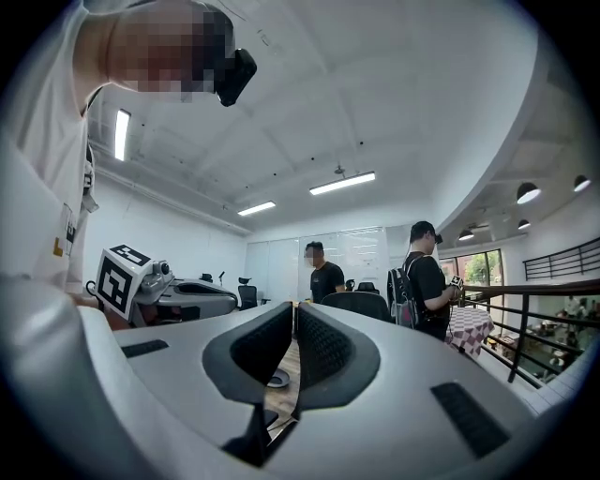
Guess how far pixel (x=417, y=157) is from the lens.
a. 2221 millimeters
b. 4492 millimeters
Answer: a
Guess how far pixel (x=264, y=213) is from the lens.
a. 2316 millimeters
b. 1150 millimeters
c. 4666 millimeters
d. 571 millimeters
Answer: c
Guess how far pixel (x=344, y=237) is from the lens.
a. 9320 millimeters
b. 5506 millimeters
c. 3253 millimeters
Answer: c
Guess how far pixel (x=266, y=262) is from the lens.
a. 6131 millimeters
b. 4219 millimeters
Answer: b
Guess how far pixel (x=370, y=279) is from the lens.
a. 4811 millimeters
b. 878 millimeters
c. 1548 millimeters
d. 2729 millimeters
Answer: d
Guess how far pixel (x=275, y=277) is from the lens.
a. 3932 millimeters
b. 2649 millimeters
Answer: a
